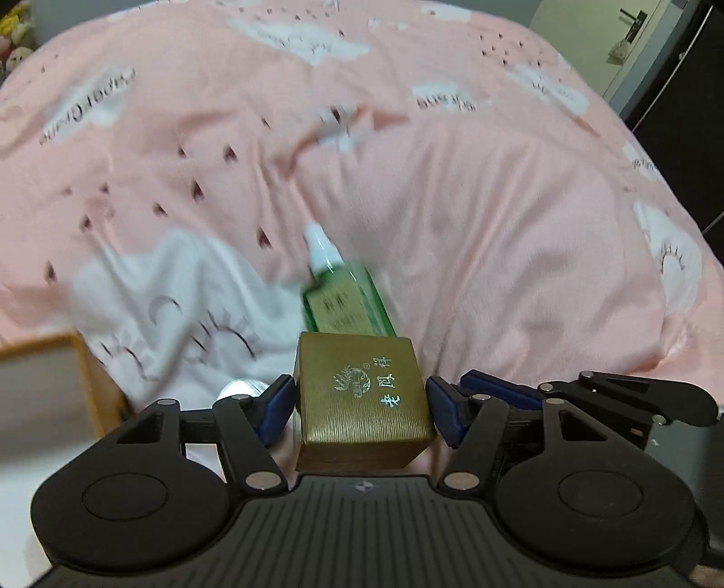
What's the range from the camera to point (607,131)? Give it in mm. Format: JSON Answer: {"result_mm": 525}
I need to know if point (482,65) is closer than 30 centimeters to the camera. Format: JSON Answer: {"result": false}
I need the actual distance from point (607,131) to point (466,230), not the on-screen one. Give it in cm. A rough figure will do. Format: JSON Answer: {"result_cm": 65}
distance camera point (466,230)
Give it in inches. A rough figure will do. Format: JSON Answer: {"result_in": 8}
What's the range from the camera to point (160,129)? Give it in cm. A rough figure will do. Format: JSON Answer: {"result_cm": 27}
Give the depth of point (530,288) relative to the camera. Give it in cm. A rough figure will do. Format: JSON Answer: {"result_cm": 19}
